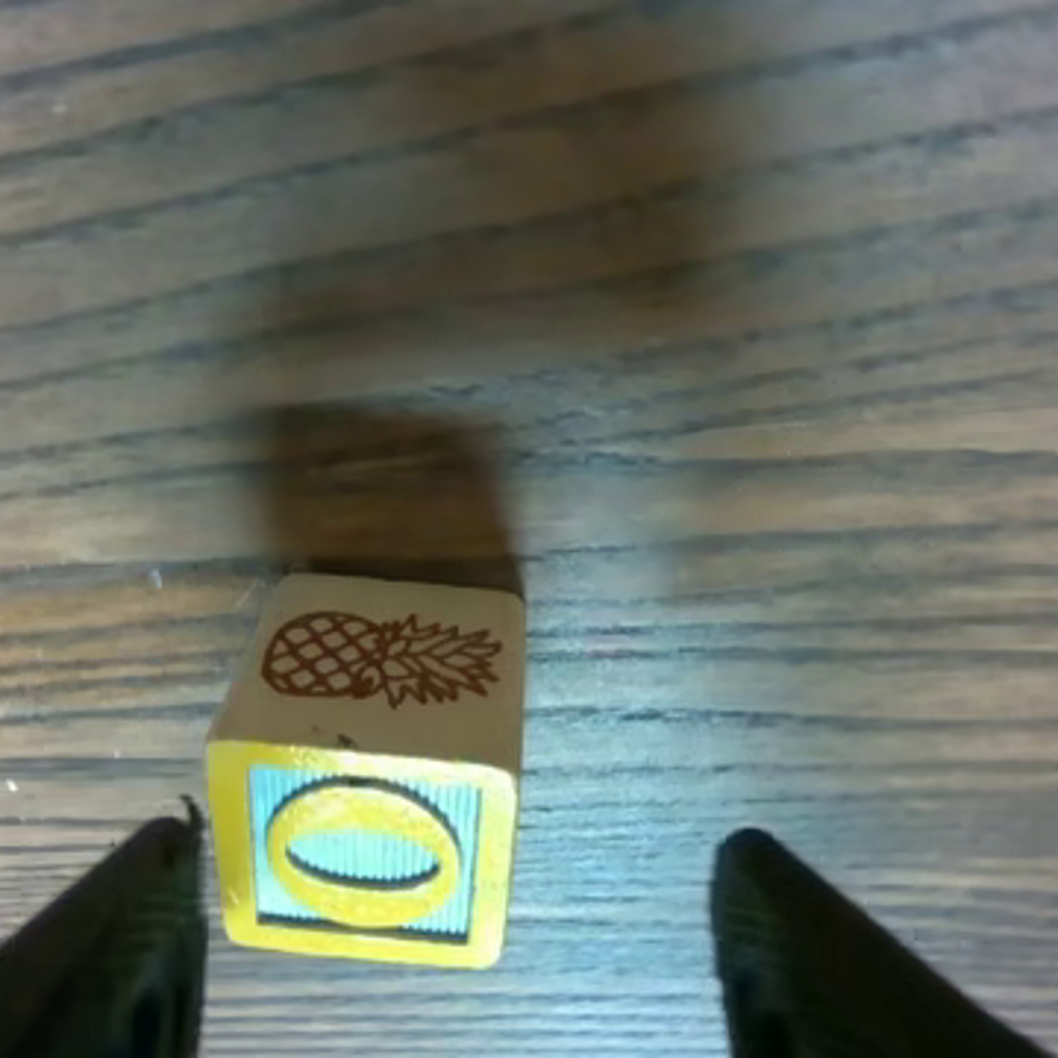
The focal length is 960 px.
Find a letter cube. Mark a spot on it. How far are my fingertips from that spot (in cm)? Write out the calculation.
Where the fingertips would meet: at (480, 875), depth: about 9.5 cm
Letter cube: at (362, 759), depth: about 9.3 cm
Ahead = object depth - fingertip depth = 9.3 - 9.5 = -0.2 cm
Right of the fingertips: about -1.1 cm
Down from the fingertips: about -1.2 cm
Total distance = sqrt(ahead^2 + right^2 + down^2) = sqrt((-0.2)^2 + (-1.1)^2 + (-1.2)^2) = 1.6 cm
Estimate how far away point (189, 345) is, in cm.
10.5
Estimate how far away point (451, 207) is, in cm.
9.7
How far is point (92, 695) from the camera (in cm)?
12.7
